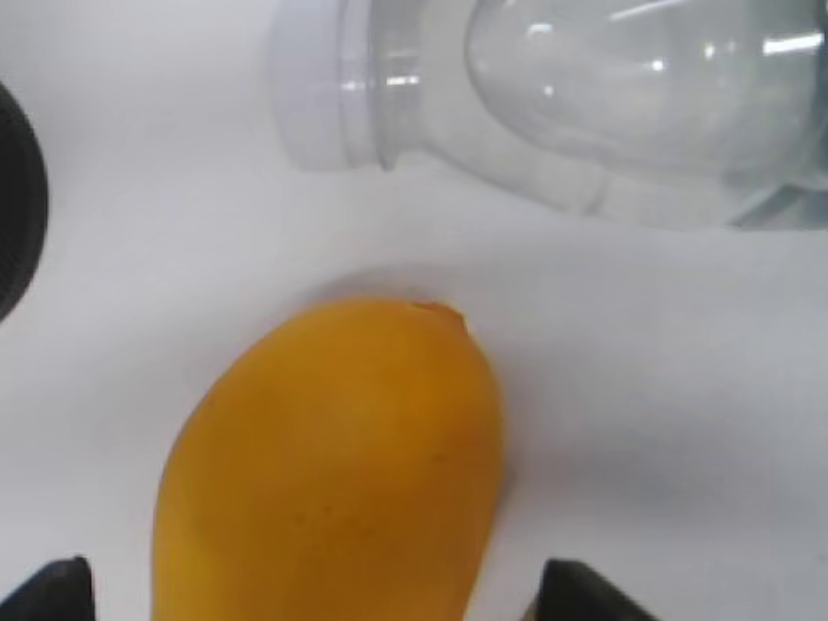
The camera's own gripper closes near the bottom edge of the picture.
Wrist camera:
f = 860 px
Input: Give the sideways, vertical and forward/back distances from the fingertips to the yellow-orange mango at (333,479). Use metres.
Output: right by 0.005, up by 0.005, forward by 0.032
